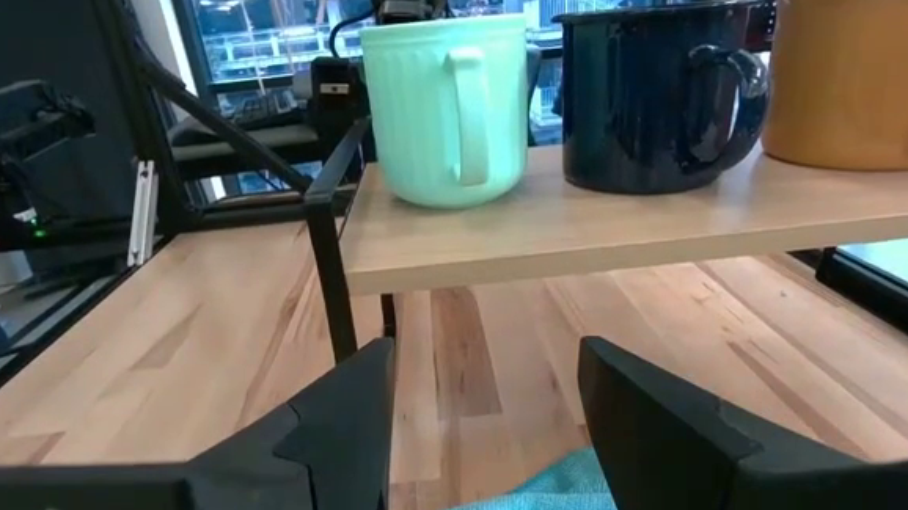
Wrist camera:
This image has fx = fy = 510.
I'm wondering whether the teal mug at [446, 83] is less wide than 6 centimetres. True or false?

false

Based on this photo, what's the distance between the teal mug at [446, 83] and the amber mug at [852, 118]?

21.3 centimetres

How much distance lies between the black mug at [660, 65] and the handle at [464, 58], point to point?

9.2 centimetres

